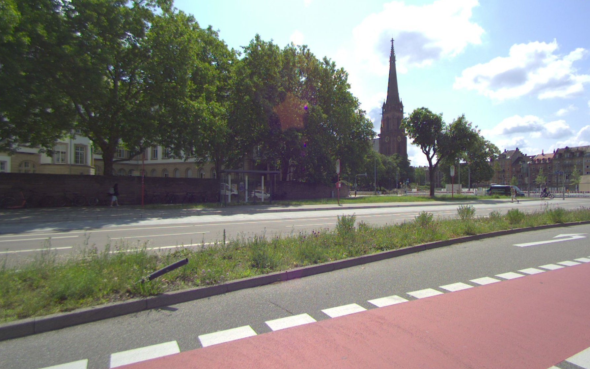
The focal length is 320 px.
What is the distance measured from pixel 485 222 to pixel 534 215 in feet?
16.4

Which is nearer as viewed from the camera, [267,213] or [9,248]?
[9,248]

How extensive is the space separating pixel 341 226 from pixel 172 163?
58840 millimetres

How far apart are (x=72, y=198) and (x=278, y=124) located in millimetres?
18352

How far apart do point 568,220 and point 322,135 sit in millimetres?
30197

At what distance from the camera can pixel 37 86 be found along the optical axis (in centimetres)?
1773

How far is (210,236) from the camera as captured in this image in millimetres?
9468

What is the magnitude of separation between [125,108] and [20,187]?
8036mm

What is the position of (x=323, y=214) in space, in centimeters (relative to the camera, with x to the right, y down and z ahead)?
(169, 169, 1900)

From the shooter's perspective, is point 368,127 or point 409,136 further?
point 368,127

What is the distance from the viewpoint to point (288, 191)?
42591 millimetres

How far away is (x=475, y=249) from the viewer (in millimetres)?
7316

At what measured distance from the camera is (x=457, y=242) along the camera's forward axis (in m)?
8.18

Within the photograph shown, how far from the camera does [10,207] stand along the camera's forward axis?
19.9 m

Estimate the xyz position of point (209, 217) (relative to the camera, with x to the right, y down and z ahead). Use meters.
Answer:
(-4.56, 1.66, 17.39)

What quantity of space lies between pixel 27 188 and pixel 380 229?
23.9 metres

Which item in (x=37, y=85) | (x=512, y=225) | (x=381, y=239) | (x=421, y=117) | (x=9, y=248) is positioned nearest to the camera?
(x=381, y=239)

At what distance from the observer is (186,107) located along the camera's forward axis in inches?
1025

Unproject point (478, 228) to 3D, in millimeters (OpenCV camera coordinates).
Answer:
(5499, 1259, 9579)

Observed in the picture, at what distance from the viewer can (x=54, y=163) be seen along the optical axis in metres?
46.5

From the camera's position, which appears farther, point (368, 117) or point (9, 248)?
point (368, 117)

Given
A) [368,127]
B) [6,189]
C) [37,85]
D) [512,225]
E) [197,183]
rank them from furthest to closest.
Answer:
[368,127] > [197,183] > [6,189] > [37,85] > [512,225]

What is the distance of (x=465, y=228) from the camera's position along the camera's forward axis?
9315 millimetres
